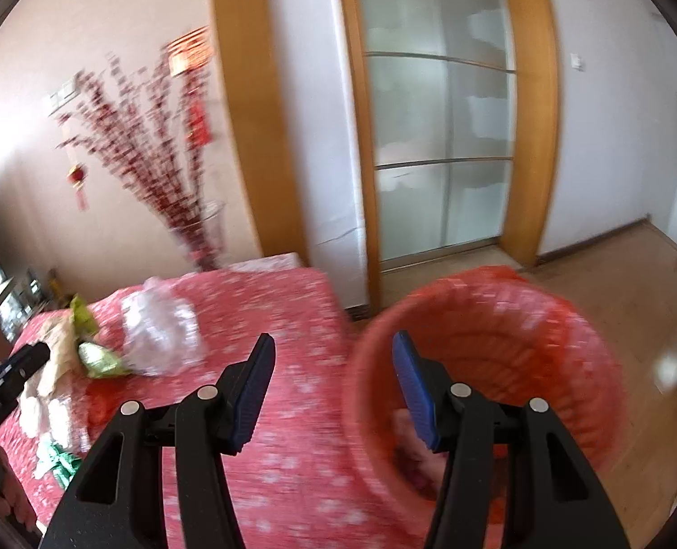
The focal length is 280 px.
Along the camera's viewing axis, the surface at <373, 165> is 0.829 m out.
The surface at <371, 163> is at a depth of 0.822 m.
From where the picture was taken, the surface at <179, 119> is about 0.606 m away.
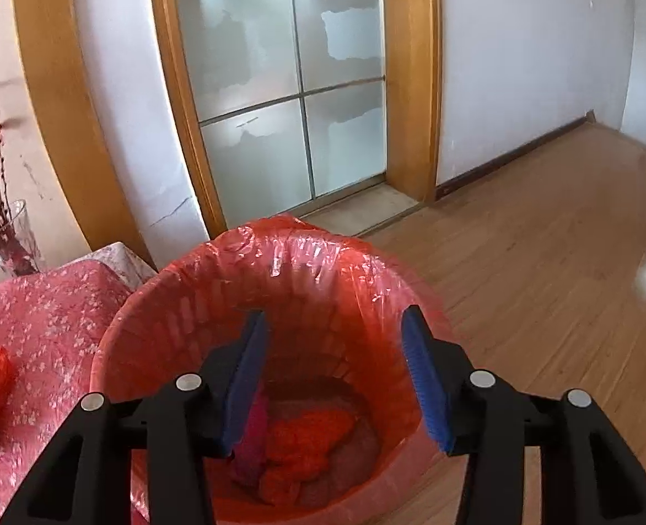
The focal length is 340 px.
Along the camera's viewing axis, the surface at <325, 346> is 0.413 m out.
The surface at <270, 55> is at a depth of 1.097 m.
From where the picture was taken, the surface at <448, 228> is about 1.446 m away.
